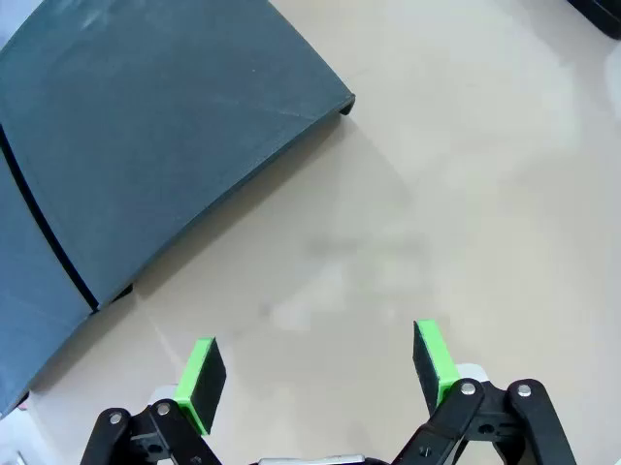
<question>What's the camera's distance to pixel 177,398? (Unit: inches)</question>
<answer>Around 3.8 in.</answer>
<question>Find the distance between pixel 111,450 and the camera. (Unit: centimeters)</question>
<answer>It's about 7.2 cm away.</answer>
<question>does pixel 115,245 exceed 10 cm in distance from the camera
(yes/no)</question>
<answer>Yes</answer>
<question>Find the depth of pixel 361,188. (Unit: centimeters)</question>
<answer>About 24.9 cm from the camera.</answer>
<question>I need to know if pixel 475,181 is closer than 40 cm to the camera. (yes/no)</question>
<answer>Yes</answer>
